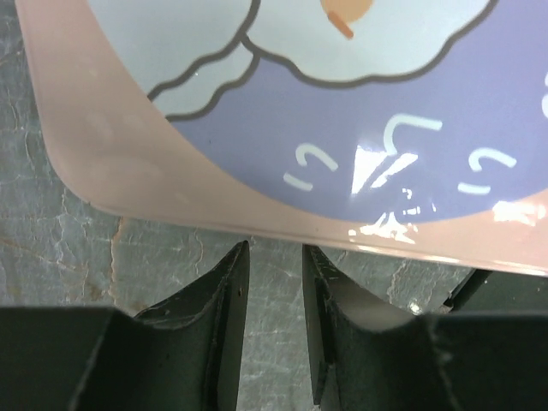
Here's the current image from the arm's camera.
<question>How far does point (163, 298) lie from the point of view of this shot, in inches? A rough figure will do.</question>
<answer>The camera is 8 inches from point (163, 298).</answer>
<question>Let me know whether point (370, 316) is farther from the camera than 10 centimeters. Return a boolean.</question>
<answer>false</answer>
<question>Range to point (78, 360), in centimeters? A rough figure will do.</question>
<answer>I'd estimate 3 centimeters.</answer>
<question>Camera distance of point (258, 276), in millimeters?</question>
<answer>I'd estimate 184 millimeters.</answer>
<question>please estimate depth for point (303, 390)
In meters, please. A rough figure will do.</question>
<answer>Approximately 0.22 meters.</answer>
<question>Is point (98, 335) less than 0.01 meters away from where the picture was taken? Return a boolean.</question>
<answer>false</answer>
